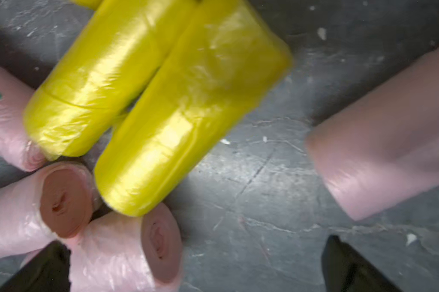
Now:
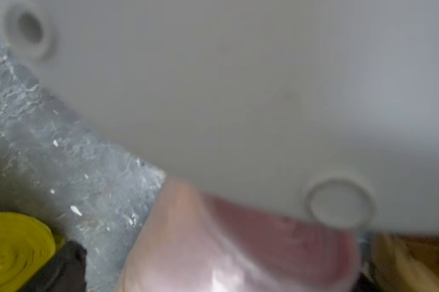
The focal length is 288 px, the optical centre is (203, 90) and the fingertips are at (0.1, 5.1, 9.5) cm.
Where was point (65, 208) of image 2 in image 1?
[310, 29]
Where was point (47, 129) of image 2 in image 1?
out of view
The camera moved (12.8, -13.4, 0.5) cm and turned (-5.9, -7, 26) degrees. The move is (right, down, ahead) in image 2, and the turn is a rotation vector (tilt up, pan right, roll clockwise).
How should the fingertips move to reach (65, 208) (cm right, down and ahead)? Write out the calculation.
In image 1: (310, 29)
Lens distortion: small
Without the rotation = (310, 29) rotated by (5.9, 7, -26) degrees = (307, -59)
Disparity in y = -59 - 208 = -267 px
Pixels from centre = -59 - 90 = -149 px
Depth = (focal length * move down - pixels from centre * move ahead) / disparity = (288 * (-13.4) - (-149) * 0.5) / (-267) = (-3859.2 - (-74.5)) / (-267) = -3784.7 / (-267) = 14.2 cm
Right of the camera ~ -6.7 cm
Down from the camera ~ 5.4 cm
Offset = (right, down, depth) - fingertips = (-6.7, 5.4, 14.2) - (0.1, 5.1, 9.5) = (-6.8, 0.3, 4.7) cm
Between the fingers? no
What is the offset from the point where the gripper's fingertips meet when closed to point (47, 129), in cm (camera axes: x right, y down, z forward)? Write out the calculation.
In image 1: out of view, so can't triangulate
Estimated depth ~ 12.8 cm
Right of the camera = (x - centre x) * depth / focal length = (47 - 203) * 12.8 / 288 = -6.9 cm
Down from the camera = (y - centre y) * depth / focal length = (129 - 90) * 12.8 / 288 = 1.7 cm
Offset = (right, down, depth) - fingertips = (-6.9, 1.7, 12.8) - (0.1, 5.1, 9.5) = (-7.0, -3.4, 3.3) cm
Between the fingers? no
